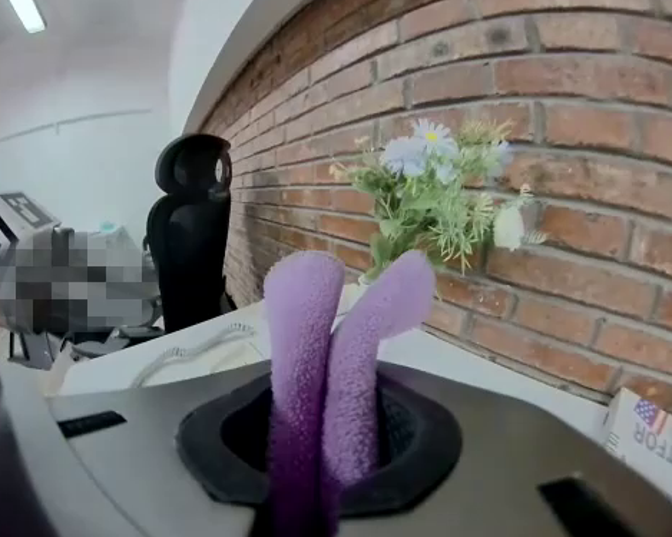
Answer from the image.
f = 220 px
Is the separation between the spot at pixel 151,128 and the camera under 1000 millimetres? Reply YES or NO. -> NO
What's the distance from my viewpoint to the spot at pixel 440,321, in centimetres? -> 35 centimetres
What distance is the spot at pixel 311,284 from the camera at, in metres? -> 0.10 metres
